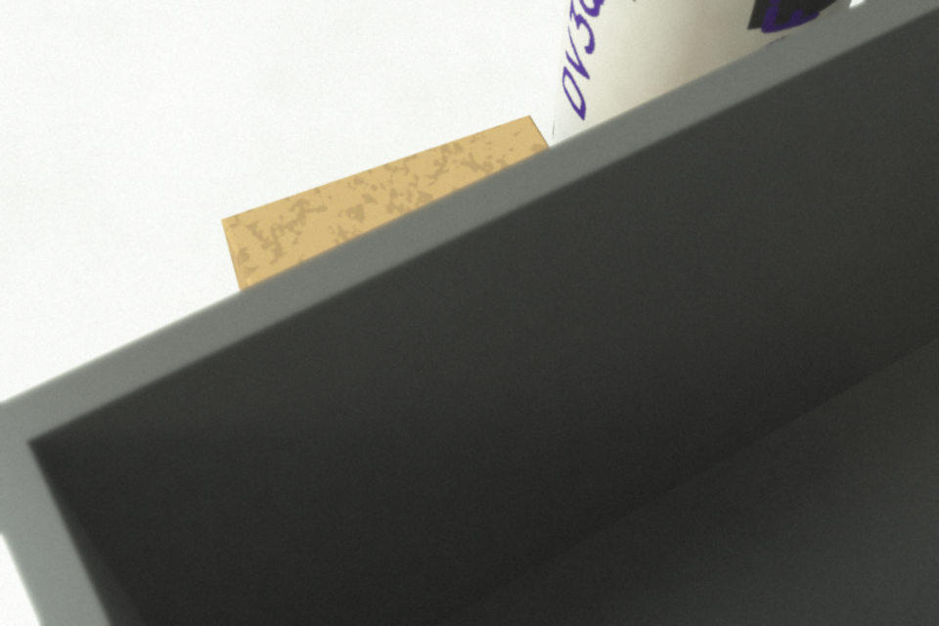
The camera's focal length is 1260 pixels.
Query: Distance between pixel column 805, row 392 and pixel column 85, row 556 please
A) 15.5 cm
B) 31.7 cm
Result: A
Query: Checking: how far is pixel column 115, row 439 from my camera right now?
A) 23.6 cm
B) 12.0 cm
C) 46.4 cm
Result: B
Query: What's the depth to pixel column 437, row 169?
A) 74.5 cm
B) 35.8 cm
C) 51.6 cm
D) 24.8 cm
Result: D
Query: Estimate how far from the lens pixel column 180, row 313 is.
A) 26.0 cm
B) 8.4 cm
C) 4.7 cm
D) 14.7 cm
Result: A
Query: Depth estimate for pixel column 805, row 392, please.
A) 23.5 cm
B) 84.7 cm
C) 44.6 cm
Result: A
Query: i need the depth for pixel column 683, row 131
A) 27.3 cm
B) 6.5 cm
C) 13.3 cm
Result: C
